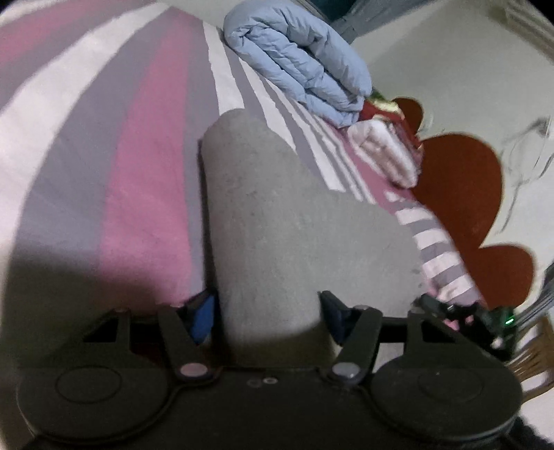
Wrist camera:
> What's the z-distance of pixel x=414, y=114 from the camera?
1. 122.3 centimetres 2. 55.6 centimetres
1.
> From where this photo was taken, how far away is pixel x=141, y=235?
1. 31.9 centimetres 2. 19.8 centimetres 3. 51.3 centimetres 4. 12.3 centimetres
4.
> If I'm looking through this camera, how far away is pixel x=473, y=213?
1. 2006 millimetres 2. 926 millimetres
2.
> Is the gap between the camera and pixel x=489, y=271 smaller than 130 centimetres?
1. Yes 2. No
1.
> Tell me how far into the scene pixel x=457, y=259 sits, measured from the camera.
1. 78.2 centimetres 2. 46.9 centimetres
1.
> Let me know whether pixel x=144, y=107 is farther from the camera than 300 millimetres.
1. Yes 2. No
2.
